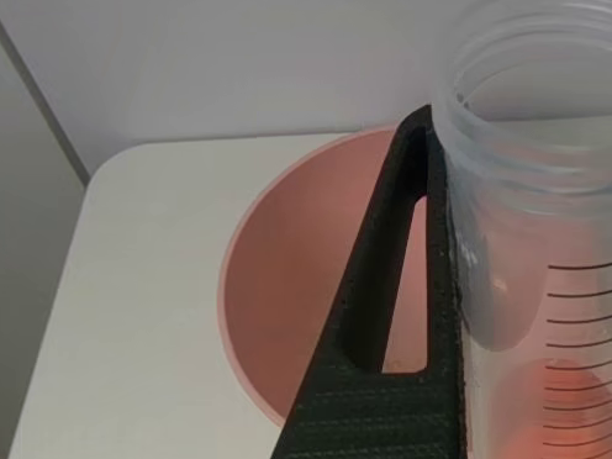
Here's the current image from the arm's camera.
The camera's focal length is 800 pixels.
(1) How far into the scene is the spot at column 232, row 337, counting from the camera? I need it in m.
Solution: 0.305 metres
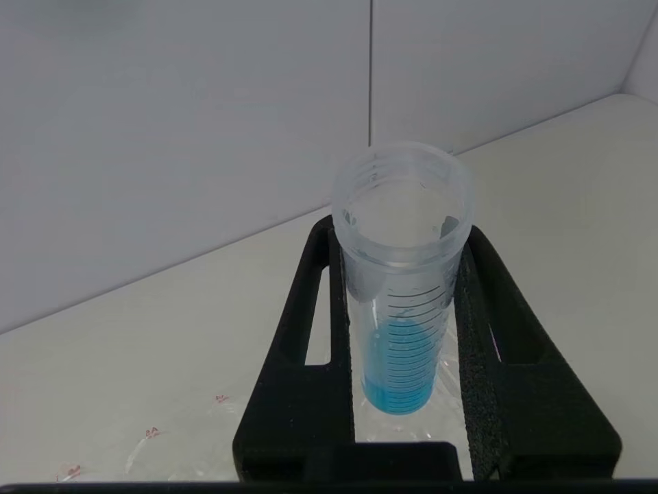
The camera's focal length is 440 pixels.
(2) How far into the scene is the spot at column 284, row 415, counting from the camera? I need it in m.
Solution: 0.071 metres
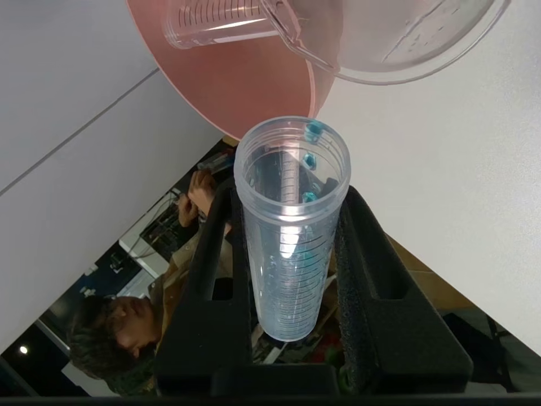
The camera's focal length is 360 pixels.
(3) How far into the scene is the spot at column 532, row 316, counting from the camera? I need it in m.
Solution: 0.332 metres
